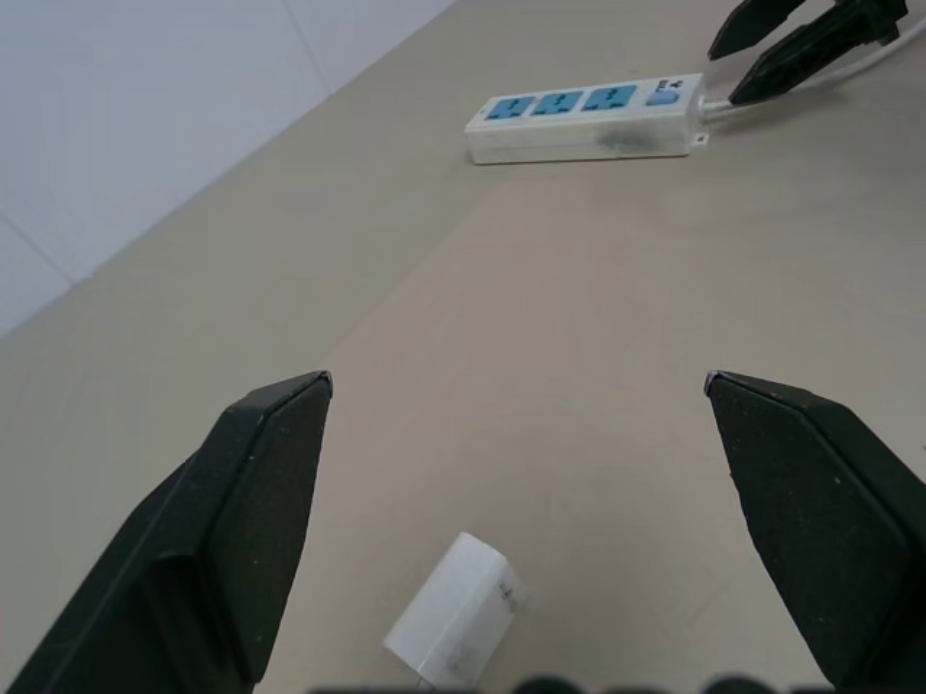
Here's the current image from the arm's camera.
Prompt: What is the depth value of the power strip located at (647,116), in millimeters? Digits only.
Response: 369

